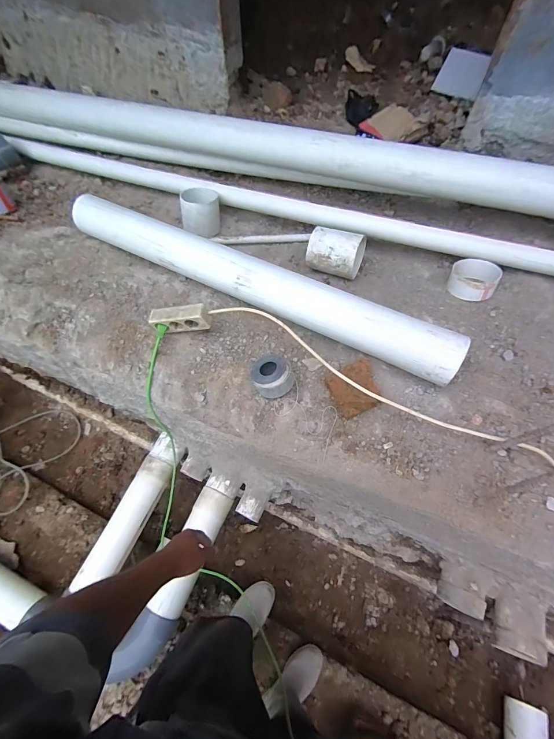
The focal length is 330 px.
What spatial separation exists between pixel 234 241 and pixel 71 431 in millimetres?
1327

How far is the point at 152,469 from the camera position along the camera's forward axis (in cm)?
116.3

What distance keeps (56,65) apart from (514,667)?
3272mm

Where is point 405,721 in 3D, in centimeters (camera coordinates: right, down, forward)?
(41.5, 114.2, 102.1)

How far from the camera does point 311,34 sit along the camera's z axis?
180.4 cm

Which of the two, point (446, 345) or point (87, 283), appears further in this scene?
point (87, 283)

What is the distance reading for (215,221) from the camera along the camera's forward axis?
1104 mm

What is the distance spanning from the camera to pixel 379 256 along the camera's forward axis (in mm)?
1051

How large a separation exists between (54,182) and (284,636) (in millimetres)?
1902

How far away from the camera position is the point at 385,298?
917mm

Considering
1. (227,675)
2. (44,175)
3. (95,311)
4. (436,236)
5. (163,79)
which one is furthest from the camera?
(163,79)

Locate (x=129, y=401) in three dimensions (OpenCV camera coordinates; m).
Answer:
(-0.452, 0.100, 0.999)

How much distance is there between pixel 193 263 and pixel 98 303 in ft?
0.99

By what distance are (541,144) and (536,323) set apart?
710mm

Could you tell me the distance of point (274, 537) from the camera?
4.765 ft

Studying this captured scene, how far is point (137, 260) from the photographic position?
1.04 m

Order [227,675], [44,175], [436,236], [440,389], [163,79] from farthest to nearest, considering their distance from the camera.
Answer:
[163,79] → [44,175] → [436,236] → [440,389] → [227,675]

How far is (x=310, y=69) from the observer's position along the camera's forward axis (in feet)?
6.05

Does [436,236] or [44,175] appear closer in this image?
[436,236]

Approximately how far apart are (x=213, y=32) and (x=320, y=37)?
90.9cm

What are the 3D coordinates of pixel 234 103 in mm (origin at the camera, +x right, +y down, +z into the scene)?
(-178, -1117, 1430)

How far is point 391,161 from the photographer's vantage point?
1.01 meters

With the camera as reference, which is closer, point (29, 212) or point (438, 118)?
point (29, 212)
